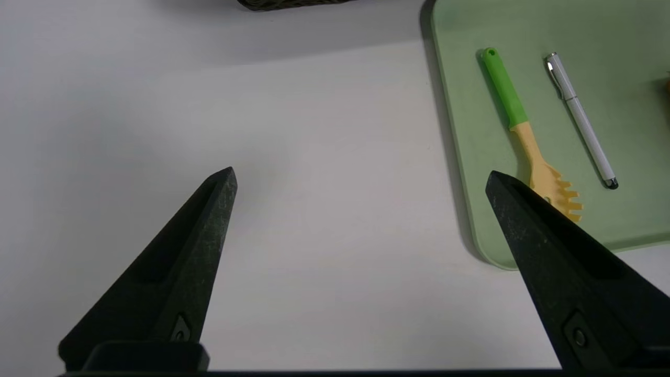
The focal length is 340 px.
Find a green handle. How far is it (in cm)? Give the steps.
Pixel: (517, 115)
Opposite edges: (485, 50), (519, 123)
Size in pixels = √((519 - 485)² + (123 - 50)²) = 81 px
Physical size ≈ 7.5 cm
Distance = focal length · physical size / size in pixels = 340 · 7.5 / 81 = 31.5 cm
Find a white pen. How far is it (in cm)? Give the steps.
Pixel: (557, 71)
Opposite edges: (549, 55), (615, 188)
Size in pixels = √((615 - 549)² + (188 - 55)²) = 148 px
Physical size ≈ 13.7 cm
Distance = focal length · physical size / size in pixels = 340 · 13.7 / 148 = 31.5 cm
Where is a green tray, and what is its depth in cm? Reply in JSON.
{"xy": [608, 34], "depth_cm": 32.7}
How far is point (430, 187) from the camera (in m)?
0.306
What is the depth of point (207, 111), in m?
0.304
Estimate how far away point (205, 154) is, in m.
0.300
